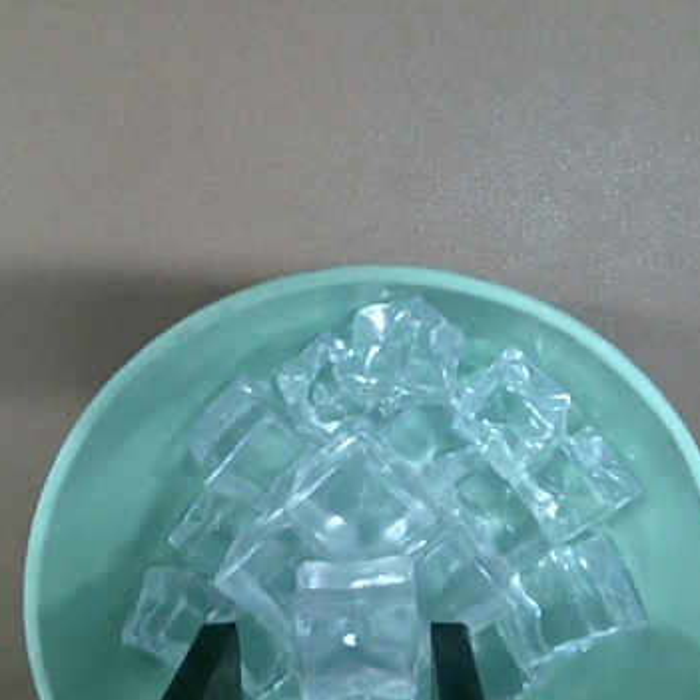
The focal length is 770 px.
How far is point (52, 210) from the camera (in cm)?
18.3
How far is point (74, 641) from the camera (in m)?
0.156
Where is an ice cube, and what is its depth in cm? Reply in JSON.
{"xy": [359, 631], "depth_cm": 15.9}
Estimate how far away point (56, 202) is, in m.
0.183
